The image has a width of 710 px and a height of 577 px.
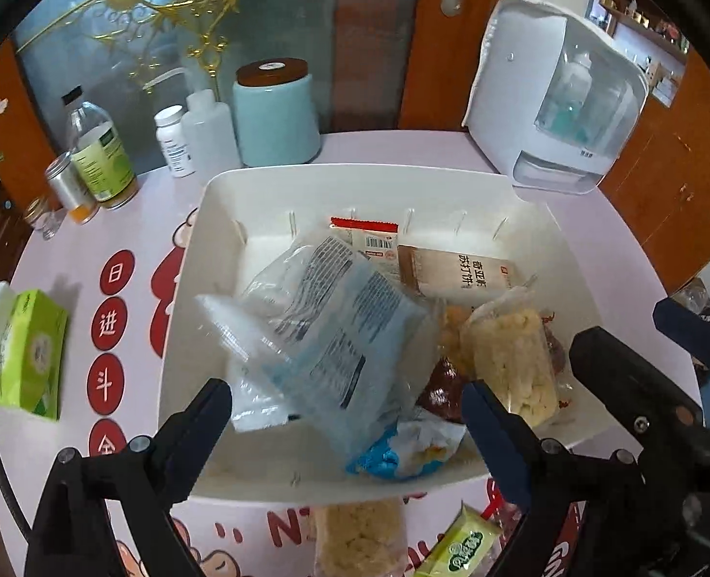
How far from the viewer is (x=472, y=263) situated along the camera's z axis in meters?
0.290

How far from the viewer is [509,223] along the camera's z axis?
0.985 feet

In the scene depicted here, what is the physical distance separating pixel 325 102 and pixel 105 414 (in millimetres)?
528

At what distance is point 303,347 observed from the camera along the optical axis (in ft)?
0.520

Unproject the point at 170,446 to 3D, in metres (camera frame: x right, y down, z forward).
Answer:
(-0.050, 0.043, 0.062)

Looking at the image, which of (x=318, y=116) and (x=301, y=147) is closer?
(x=301, y=147)

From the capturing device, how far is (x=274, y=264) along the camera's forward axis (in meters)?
0.203

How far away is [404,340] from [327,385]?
7.8cm

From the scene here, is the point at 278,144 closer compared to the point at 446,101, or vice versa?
the point at 278,144

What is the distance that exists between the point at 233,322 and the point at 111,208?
362 millimetres

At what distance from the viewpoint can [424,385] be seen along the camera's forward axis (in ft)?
0.620

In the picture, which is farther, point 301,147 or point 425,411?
point 301,147

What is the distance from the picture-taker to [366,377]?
0.180 metres

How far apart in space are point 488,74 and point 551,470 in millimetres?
486

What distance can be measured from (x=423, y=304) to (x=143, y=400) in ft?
0.870

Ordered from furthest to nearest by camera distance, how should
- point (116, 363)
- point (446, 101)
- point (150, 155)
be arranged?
point (446, 101) → point (150, 155) → point (116, 363)

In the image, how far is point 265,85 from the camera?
0.265 metres

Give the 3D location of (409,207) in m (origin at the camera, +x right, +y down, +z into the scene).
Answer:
(0.054, -0.081, 0.288)

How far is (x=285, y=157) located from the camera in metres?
0.348

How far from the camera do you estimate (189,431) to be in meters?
0.070

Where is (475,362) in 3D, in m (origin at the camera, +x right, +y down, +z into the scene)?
(0.083, 0.050, 0.188)

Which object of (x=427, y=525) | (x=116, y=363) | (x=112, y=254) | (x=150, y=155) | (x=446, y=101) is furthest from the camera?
(x=446, y=101)

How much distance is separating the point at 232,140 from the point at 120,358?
28.2 centimetres
